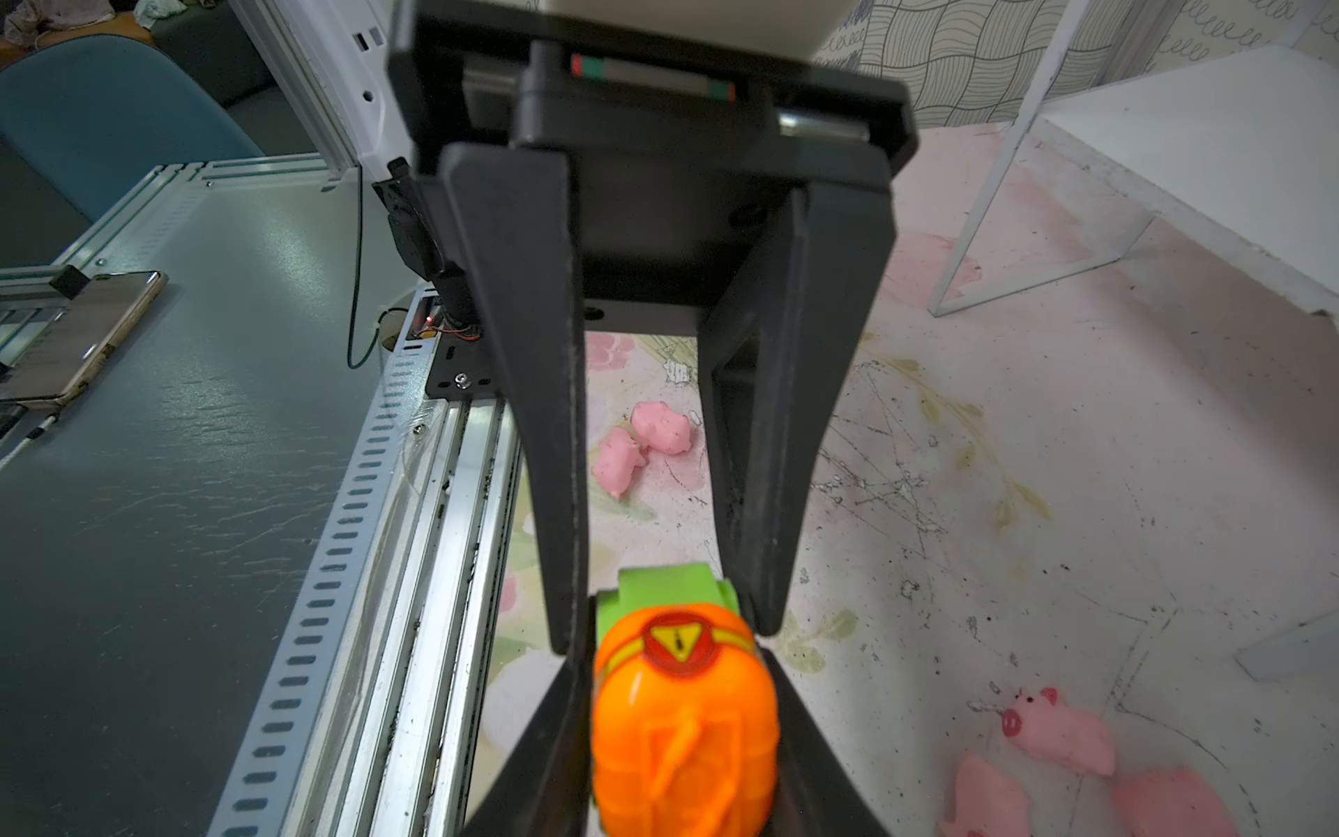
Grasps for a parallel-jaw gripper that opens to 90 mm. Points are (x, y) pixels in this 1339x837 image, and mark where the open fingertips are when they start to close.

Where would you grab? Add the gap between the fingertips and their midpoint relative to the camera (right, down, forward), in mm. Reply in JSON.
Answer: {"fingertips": [[1041, 677], [1046, 790]], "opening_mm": 51, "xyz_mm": [201, 158, 247]}

